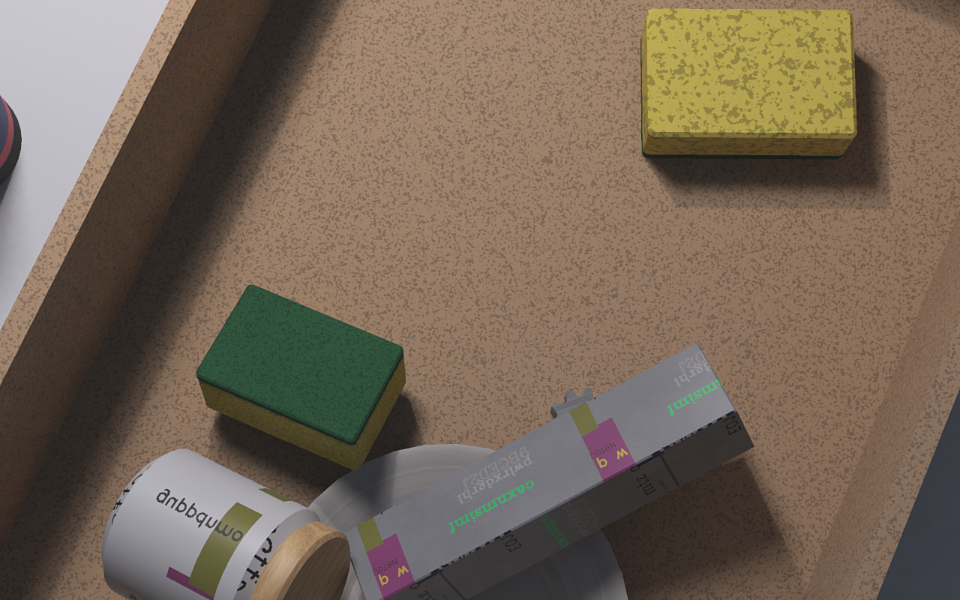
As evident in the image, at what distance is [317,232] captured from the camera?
897 mm

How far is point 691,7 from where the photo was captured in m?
0.921

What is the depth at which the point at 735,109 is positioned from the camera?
2.843ft

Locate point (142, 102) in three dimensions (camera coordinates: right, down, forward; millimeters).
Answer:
(-155, -91, 789)

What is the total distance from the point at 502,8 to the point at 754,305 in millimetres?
208

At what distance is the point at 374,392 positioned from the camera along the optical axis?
82.6 cm

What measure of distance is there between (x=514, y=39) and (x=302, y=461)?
250 millimetres

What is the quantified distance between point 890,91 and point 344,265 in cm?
30.3

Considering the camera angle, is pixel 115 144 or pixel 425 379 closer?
pixel 115 144

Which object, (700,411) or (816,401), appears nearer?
(700,411)

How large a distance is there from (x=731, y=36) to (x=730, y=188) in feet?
0.263

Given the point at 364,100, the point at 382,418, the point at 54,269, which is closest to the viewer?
the point at 54,269

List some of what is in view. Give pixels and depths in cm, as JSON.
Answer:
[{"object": "box", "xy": [552, 485], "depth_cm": 80.0}]

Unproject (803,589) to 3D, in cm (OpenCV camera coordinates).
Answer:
(16.2, 14.4, 85.8)

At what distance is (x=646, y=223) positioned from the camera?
35.31 inches

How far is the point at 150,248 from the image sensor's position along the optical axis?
2.938ft

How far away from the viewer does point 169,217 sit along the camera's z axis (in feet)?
2.949

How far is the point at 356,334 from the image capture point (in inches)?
33.11
